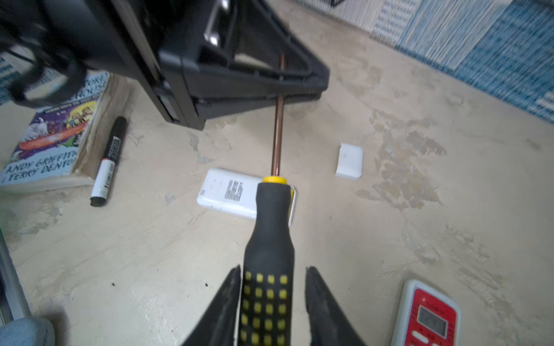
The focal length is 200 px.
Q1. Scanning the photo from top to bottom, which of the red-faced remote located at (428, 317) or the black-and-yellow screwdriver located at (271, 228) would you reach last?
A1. The red-faced remote

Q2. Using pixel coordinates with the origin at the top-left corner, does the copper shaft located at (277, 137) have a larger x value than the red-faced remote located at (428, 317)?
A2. No

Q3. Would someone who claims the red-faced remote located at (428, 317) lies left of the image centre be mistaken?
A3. Yes

